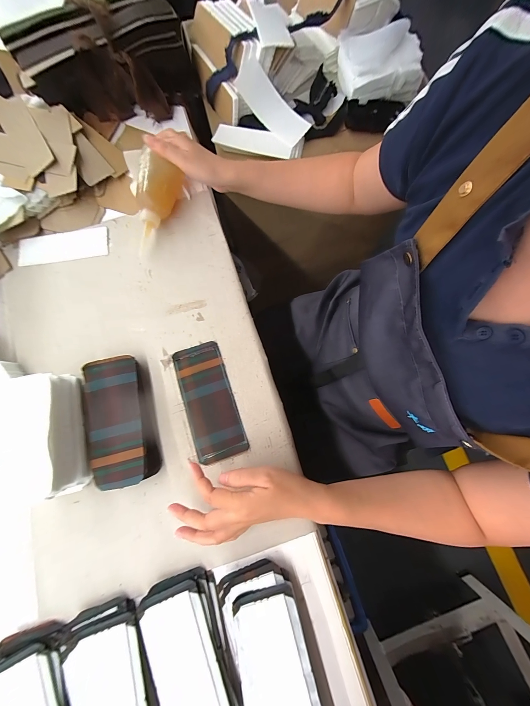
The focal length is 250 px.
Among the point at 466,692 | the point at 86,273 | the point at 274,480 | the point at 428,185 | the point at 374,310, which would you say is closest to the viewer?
the point at 428,185

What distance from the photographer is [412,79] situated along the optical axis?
0.466 metres

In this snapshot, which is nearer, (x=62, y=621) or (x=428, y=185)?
(x=428, y=185)

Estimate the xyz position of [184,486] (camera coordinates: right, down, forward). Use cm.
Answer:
(-11.0, 18.1, 34.1)

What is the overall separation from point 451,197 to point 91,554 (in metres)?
0.561

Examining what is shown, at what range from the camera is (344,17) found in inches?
18.19

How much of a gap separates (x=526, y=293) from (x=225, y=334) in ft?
1.056

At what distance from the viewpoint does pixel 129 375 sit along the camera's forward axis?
35.3 centimetres

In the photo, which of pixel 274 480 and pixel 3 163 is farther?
pixel 3 163

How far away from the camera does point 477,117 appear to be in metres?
0.187

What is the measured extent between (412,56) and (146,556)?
2.972ft

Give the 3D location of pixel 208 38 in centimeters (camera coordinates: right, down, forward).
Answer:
(-10.1, -55.7, 44.5)

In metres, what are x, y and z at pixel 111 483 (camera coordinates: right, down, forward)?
(-0.196, 0.167, 0.321)

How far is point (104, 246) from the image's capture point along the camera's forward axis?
1.384 ft

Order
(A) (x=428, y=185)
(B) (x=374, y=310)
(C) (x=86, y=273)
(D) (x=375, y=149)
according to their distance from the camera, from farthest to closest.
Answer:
(C) (x=86, y=273)
(D) (x=375, y=149)
(B) (x=374, y=310)
(A) (x=428, y=185)

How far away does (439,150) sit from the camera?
0.706 feet

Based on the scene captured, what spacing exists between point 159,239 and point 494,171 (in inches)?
16.50

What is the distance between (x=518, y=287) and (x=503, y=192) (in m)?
0.070

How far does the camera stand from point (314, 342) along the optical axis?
1.711ft

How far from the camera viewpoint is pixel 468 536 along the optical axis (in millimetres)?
299

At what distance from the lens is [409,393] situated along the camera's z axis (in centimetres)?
29.8

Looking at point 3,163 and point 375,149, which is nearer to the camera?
point 375,149

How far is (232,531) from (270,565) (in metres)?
0.068
